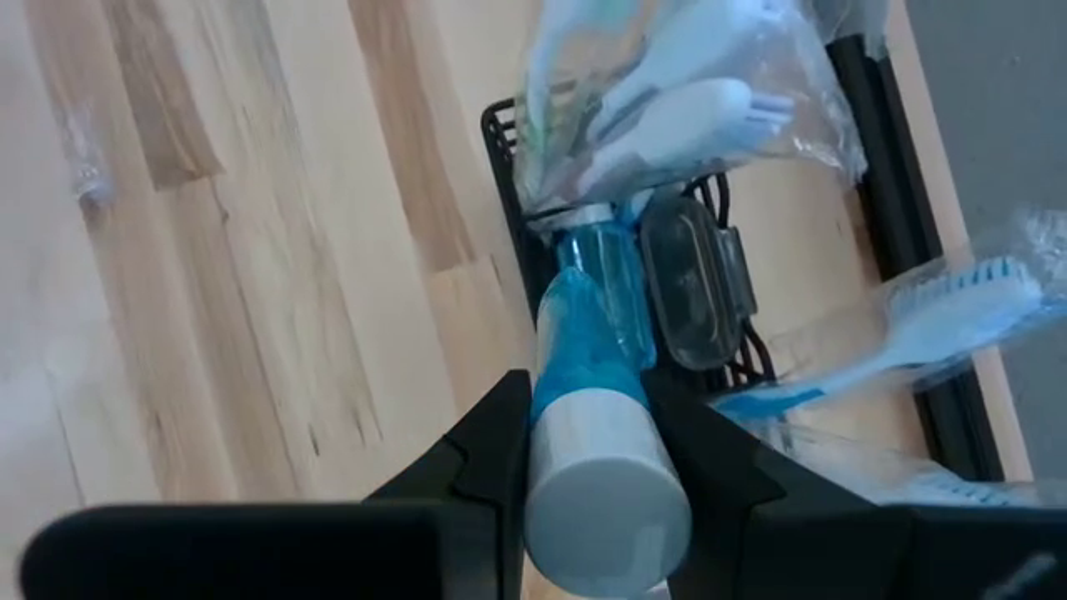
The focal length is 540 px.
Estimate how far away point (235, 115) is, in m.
0.292
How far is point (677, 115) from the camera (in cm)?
11.2
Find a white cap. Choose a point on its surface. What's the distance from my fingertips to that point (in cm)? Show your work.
Where the fingertips would meet: at (587, 393), depth: about 10.9 cm
White cap: at (609, 519), depth: about 6.9 cm
Forward = object depth - fingertip depth = 6.9 - 10.9 = -4.0 cm
Right of the fingertips: about -0.1 cm
Down from the fingertips: about 1.0 cm
Distance = sqrt(forward^2 + right^2 + down^2) = sqrt((-4.0)^2 + (-0.1)^2 + 1.0^2) = 4.1 cm
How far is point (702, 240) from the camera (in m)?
0.193
